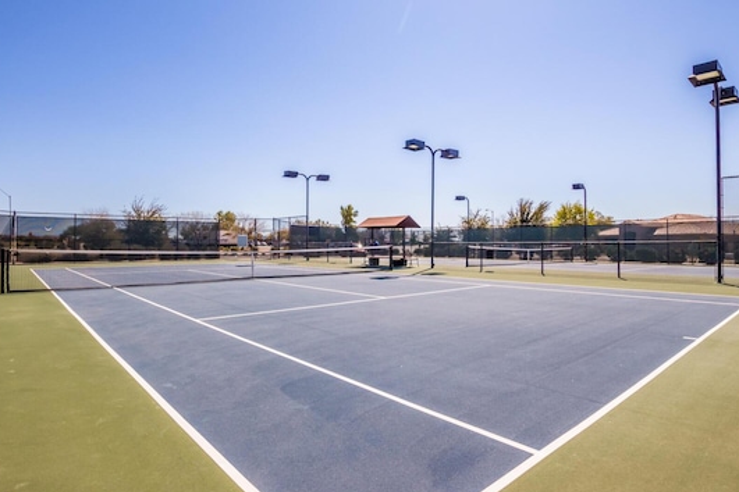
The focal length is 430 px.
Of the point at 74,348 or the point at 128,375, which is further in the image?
the point at 74,348

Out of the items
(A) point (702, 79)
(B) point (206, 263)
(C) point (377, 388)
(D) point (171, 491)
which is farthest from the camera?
(B) point (206, 263)

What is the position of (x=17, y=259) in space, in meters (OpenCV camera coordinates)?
(-22.05, 0.82, 26.41)

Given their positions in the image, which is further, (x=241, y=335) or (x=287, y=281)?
(x=287, y=281)

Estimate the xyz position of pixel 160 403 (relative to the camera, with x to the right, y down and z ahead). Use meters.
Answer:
(-2.03, 1.53, 4.19)

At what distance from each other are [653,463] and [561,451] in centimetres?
59

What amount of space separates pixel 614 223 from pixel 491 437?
32550mm

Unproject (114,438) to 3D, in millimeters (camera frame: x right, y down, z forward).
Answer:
(-2030, 1530, 3435)

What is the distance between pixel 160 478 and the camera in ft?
9.43

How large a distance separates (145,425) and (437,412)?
2560 mm

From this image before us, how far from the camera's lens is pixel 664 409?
417 centimetres

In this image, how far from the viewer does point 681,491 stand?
2812 mm

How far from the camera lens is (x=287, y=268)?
2332cm

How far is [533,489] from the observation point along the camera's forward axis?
2.80 m

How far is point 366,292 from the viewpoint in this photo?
13222 millimetres

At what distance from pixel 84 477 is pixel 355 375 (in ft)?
9.13

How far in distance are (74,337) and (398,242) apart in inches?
1460

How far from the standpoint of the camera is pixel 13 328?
7.48 metres

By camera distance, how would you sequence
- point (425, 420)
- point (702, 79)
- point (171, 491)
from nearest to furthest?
point (171, 491), point (425, 420), point (702, 79)

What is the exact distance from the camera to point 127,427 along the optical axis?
365 cm

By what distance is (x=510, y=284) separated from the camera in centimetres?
1553

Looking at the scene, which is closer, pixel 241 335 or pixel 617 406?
pixel 617 406

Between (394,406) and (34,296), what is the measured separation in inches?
465
